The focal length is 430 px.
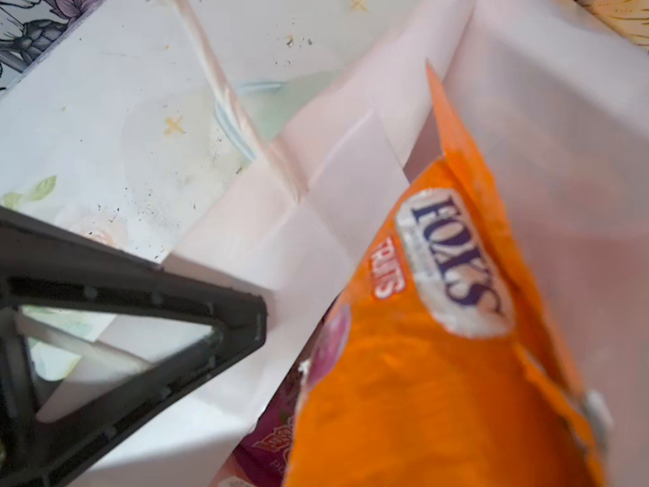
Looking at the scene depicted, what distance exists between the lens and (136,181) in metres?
0.439

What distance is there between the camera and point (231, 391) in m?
0.144

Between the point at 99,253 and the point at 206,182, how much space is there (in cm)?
32.9

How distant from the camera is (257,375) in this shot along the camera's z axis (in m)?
0.146

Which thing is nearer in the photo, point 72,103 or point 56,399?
point 56,399

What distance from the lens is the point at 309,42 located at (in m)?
0.458

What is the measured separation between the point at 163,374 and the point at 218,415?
3.6 cm

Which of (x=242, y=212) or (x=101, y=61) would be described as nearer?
(x=242, y=212)

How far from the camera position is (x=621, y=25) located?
0.430m

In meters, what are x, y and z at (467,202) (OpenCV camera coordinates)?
(0.029, -0.007, 0.084)

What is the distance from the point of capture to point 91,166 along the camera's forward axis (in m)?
0.449

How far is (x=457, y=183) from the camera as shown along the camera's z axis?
89mm

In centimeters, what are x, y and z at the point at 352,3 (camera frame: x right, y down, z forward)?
(3.2, -22.6, 46.5)

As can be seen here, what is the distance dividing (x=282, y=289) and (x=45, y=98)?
451 mm

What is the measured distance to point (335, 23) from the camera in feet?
1.512

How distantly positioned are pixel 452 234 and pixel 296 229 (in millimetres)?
59

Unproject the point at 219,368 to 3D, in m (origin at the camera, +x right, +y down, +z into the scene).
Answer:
(-0.030, 0.035, 0.125)

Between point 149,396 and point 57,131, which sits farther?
point 57,131

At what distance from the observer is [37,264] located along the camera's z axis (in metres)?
0.094

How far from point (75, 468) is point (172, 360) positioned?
32 millimetres

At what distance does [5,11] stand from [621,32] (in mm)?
631
